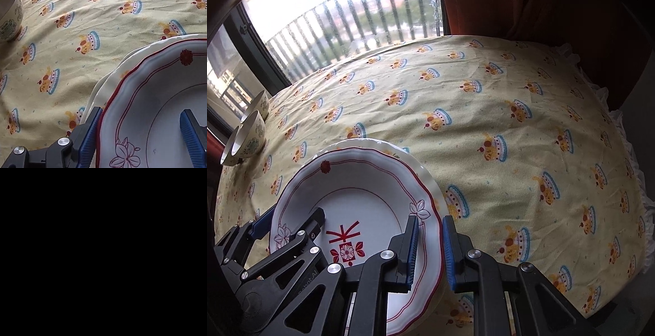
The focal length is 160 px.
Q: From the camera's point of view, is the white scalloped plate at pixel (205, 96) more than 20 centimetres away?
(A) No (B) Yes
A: A
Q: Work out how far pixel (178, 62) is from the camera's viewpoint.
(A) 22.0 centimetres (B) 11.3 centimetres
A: B
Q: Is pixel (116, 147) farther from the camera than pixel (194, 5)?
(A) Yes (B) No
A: B
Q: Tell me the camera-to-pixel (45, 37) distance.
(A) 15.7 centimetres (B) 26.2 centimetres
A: B
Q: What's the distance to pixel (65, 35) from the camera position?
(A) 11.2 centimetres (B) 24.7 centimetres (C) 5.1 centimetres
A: B
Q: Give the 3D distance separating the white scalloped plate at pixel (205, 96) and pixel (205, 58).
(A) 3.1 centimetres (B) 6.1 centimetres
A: A
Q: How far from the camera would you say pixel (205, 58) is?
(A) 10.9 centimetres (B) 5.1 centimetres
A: A
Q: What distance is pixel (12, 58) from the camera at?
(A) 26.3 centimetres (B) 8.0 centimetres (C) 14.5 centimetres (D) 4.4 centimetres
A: A
